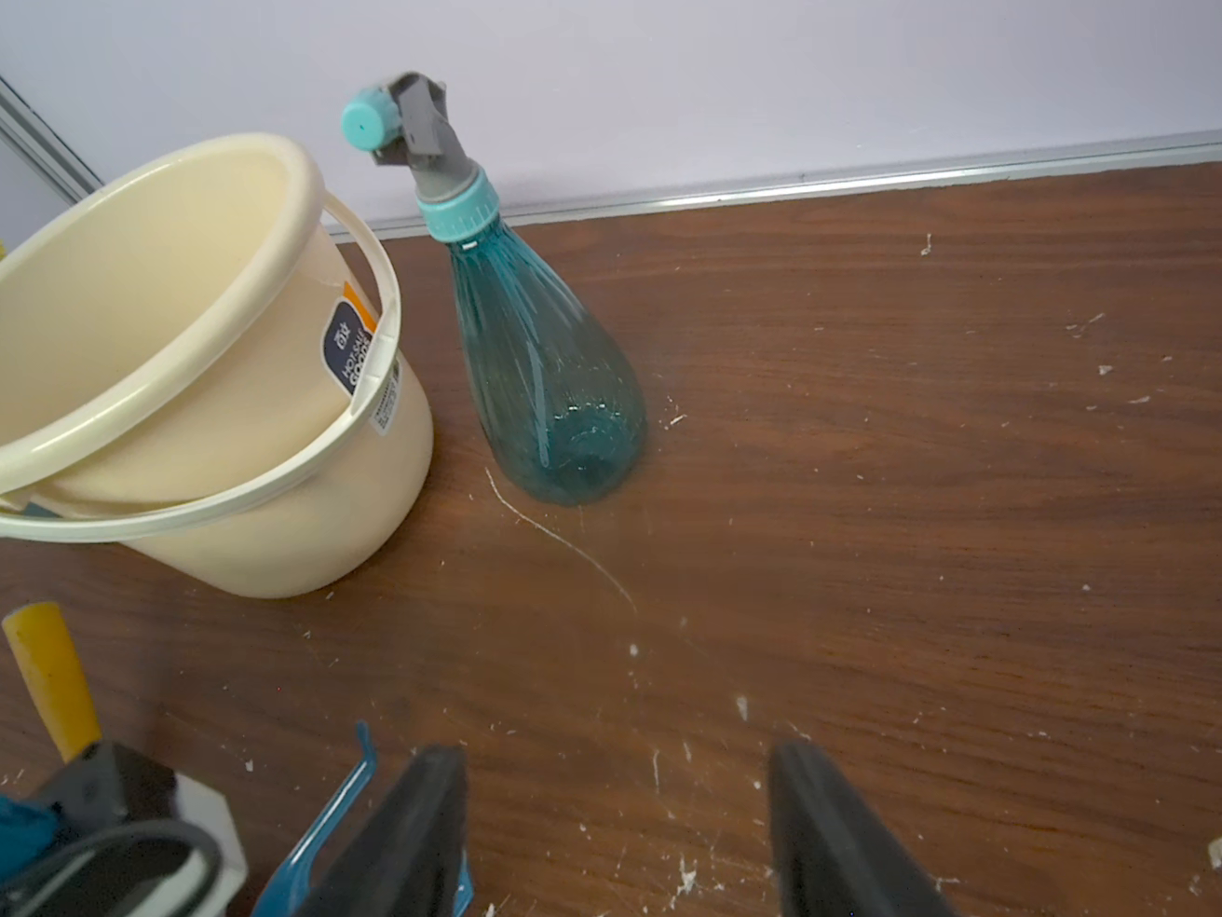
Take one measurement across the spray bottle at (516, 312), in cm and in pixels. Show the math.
True span ≈ 22.8 cm
Edges: (405, 74), (601, 495)
Apparent span = sqrt((601 - 405)^2 + (495 - 74)^2) = 464 px
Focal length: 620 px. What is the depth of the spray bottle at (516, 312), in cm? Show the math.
Depth = focal length * true span / apparent span = 620 * 22.8 / 464 = 30.5 cm
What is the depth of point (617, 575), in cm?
34.5
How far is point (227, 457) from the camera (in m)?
0.28
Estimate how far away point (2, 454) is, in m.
0.24
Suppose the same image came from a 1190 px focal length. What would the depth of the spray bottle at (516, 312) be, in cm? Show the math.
Depth = focal length * true span / apparent span = 1190 * 22.8 / 464 = 58.5 cm
